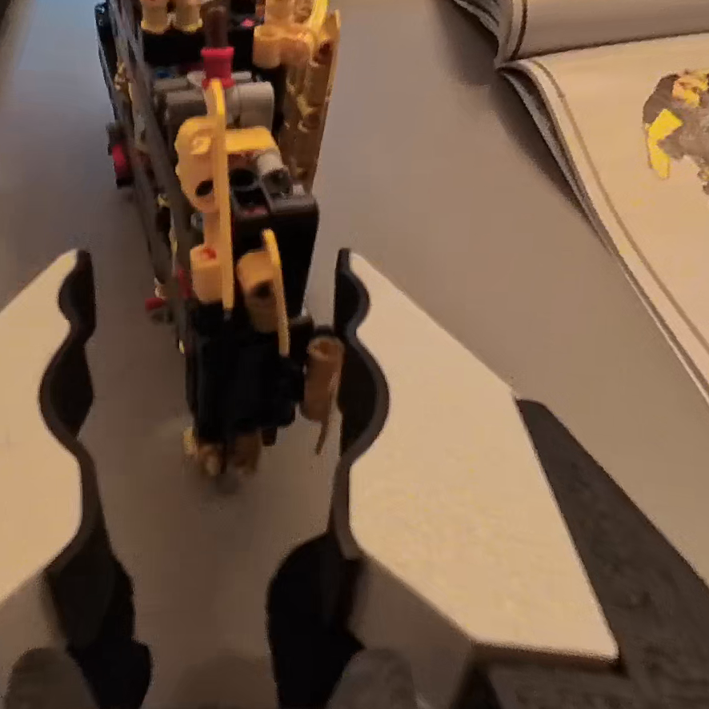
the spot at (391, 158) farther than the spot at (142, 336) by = 7.4 centimeters
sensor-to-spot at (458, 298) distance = 24.9 centimeters
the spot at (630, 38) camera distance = 34.2 centimeters
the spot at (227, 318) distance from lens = 11.9 centimeters
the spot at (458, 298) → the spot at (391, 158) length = 8.6 centimeters
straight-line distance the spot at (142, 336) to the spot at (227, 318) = 11.7 centimeters
